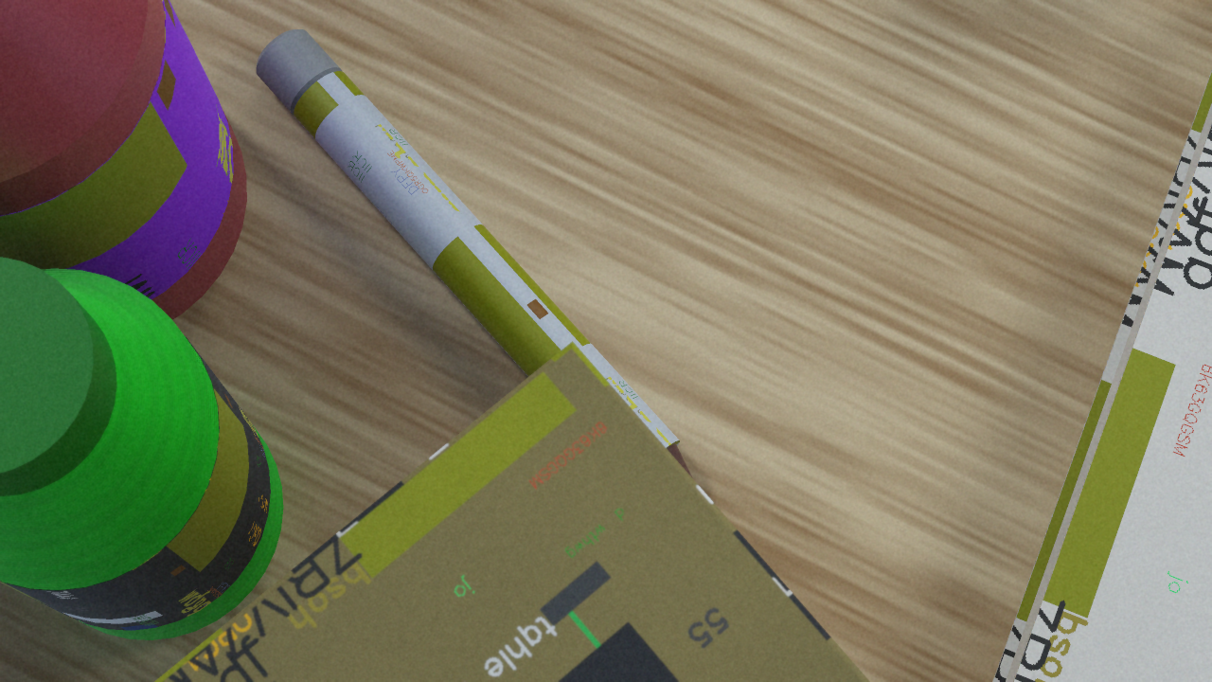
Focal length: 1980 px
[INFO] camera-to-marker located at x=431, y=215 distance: 14.3 inches.
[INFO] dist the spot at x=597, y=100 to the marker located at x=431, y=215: 1.7 inches.
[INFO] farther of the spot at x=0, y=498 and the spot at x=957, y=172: The spot at x=957, y=172.
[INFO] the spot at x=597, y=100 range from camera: 15.1 inches.
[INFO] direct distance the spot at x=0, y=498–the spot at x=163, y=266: 3.3 inches.
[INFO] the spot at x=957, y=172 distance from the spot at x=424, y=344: 4.2 inches.
